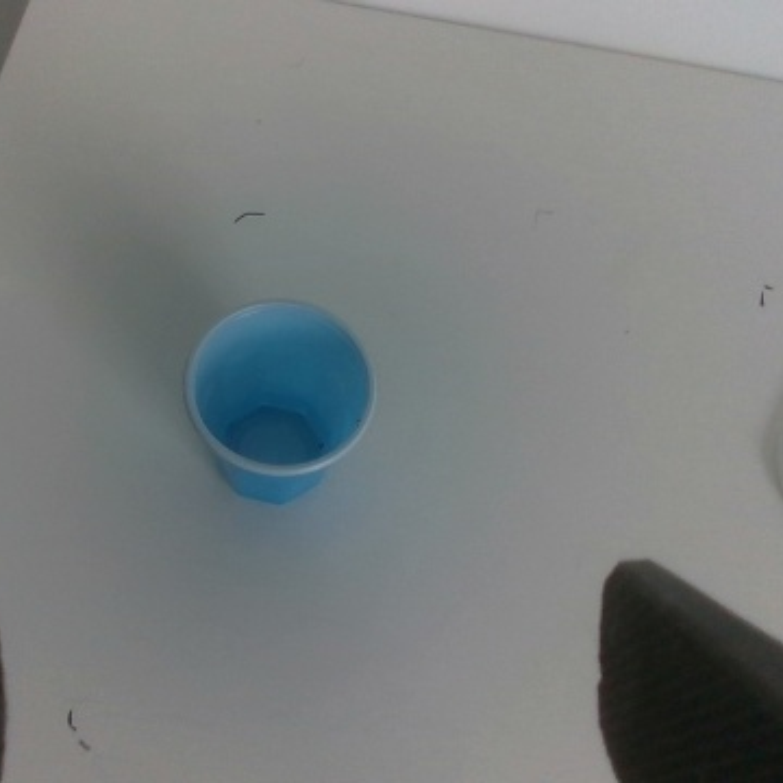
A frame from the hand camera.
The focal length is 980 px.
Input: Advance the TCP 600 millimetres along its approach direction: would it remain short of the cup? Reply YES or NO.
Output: NO
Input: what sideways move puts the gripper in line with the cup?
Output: Left 3 millimetres
